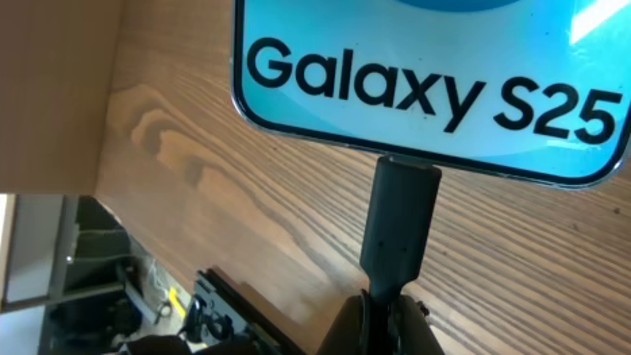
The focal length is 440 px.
left or right of the gripper, the phone?
a: left
b: right
Answer:
b: right
Give the depth of the phone relative to the camera.
a: 4 inches
b: 3 inches
Answer:
b: 3 inches
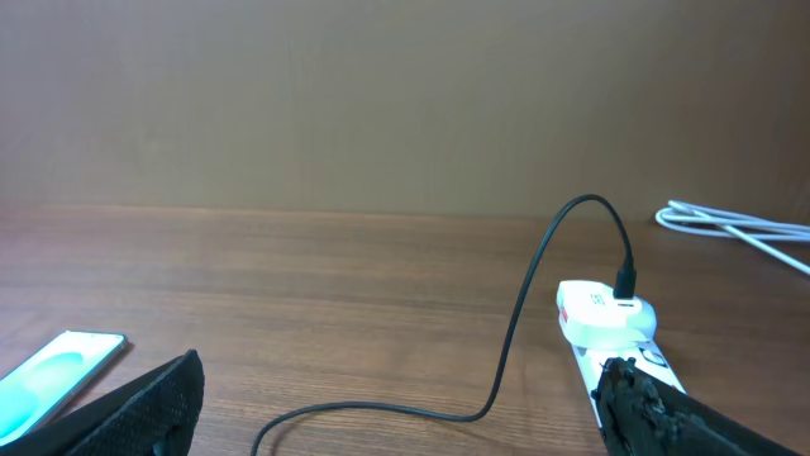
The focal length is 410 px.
left or right of the gripper, the phone @ column 41, row 385?
a: right
b: left
Answer:
b: left
Give the depth of the phone @ column 41, row 385 relative to the camera.
a: 37 inches
b: 22 inches
c: 13 inches
Answer:
c: 13 inches
